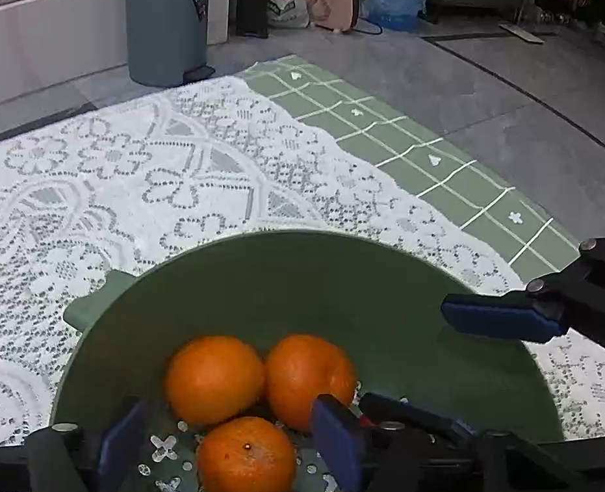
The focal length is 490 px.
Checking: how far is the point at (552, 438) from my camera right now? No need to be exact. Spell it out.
seventeen centimetres

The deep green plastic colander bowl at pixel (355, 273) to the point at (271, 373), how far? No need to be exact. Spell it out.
six centimetres

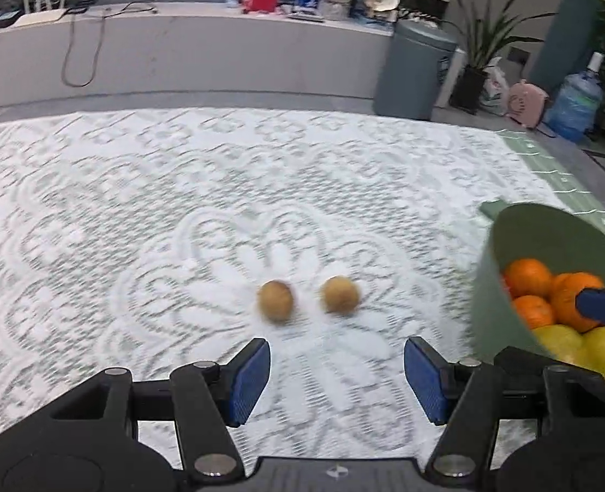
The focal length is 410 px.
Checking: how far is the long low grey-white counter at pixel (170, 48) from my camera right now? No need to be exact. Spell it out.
one hundred thirty centimetres

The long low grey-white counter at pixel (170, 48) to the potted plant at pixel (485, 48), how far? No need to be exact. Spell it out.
one hundred forty-three centimetres

